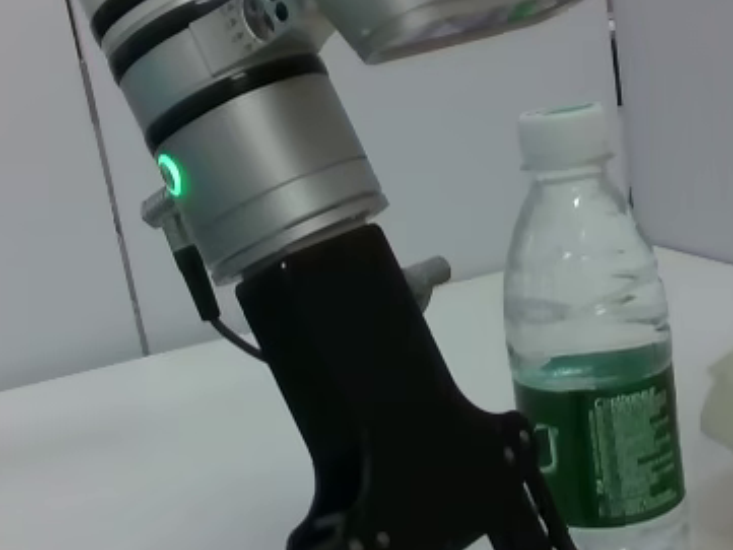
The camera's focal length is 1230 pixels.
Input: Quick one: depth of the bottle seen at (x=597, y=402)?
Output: ~43.3 centimetres
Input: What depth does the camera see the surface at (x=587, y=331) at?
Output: ~43.1 centimetres
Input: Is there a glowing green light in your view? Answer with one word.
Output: Yes
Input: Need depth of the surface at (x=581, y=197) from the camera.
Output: ~43.2 centimetres
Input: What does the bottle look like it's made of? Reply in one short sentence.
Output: It looks like clear plastic.
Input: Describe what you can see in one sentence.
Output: A silver robotic arm with a black attachment and a green ring light is over a white surface, next to a clear bottle with a green label and a white cap.
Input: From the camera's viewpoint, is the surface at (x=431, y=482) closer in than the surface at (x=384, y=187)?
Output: yes
